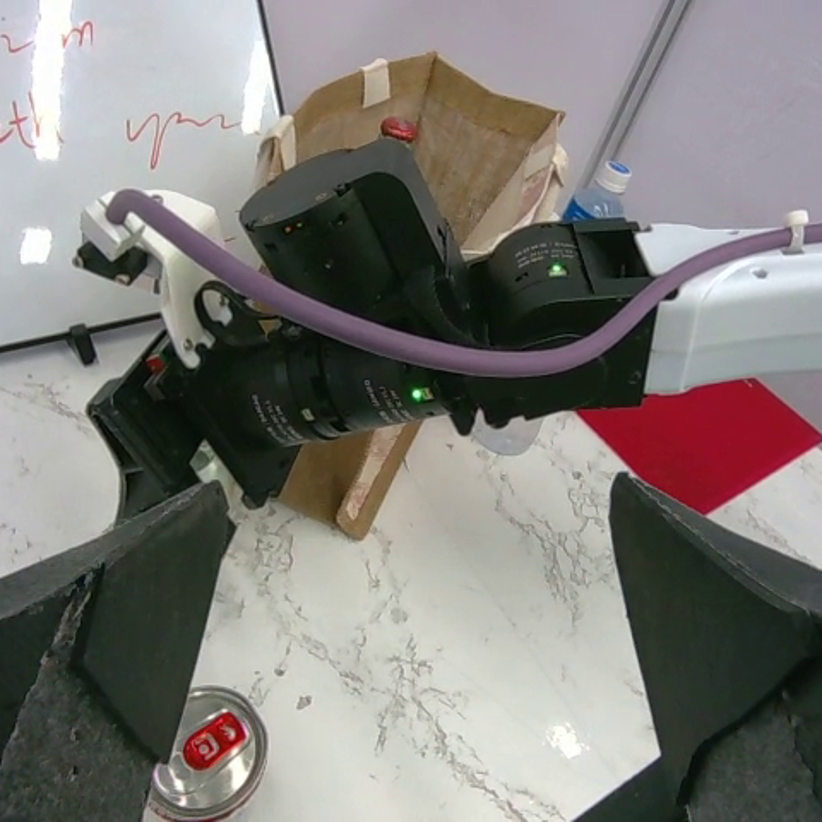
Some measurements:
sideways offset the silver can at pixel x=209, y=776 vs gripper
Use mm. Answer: 83 mm left
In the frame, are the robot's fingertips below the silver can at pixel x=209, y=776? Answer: no
